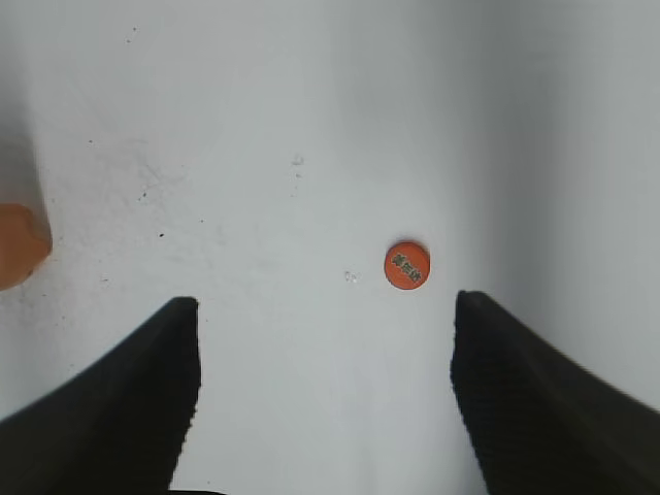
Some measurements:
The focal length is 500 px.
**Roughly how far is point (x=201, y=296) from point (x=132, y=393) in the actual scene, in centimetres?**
That's roughly 29.4 centimetres.

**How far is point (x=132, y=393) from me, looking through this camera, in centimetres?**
I'd say 8.3 centimetres.

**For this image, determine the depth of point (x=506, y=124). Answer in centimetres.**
The depth is 30.6 centimetres.

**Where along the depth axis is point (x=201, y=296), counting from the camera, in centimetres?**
I'd say 37.0 centimetres.

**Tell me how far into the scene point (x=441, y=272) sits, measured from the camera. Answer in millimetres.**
That's 333 millimetres.

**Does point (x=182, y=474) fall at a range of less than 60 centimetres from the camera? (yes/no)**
yes

